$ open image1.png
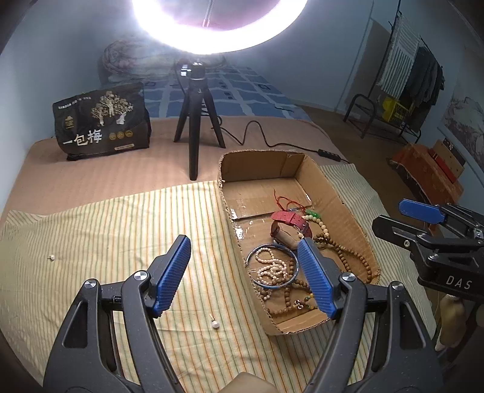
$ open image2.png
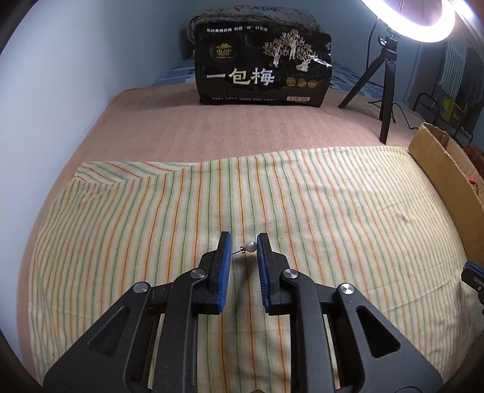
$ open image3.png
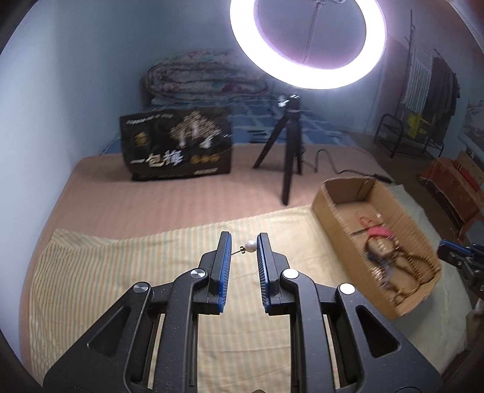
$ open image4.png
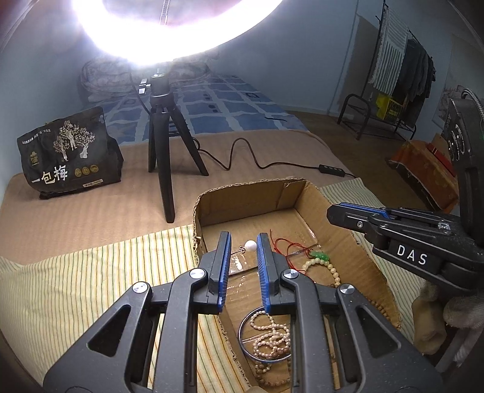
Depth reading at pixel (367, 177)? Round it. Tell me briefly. Approximately 1.06 m.
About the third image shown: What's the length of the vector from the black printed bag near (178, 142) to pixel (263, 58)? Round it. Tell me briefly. Best guess: 0.22 m.
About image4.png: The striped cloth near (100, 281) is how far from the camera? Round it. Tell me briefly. Somewhere near 0.17 m.
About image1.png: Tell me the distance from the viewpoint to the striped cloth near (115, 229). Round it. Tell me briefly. 0.23 m from the camera.
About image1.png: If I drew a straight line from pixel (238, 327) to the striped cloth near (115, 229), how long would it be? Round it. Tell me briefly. About 0.22 m.
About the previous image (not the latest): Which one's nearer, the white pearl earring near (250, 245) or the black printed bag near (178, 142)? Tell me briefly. the white pearl earring
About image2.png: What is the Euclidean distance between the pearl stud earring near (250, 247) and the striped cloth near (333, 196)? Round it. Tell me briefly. roughly 0.10 m
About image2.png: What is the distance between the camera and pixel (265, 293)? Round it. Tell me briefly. Close to 0.07 m.
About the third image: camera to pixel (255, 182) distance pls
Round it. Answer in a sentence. That's 0.40 m.
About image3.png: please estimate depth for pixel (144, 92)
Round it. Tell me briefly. Around 0.84 m.
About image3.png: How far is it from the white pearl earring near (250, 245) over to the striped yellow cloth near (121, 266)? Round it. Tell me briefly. Roughly 0.22 m.
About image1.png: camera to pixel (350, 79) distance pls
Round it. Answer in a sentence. I'd estimate 1.52 m.
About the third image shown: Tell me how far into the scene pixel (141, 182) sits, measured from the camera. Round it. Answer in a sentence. Pixel (141, 182) sits about 0.37 m away.
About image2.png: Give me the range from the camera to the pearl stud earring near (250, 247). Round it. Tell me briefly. 0.12 m or so.
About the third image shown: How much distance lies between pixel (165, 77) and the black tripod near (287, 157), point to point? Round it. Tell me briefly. approx 0.87 m
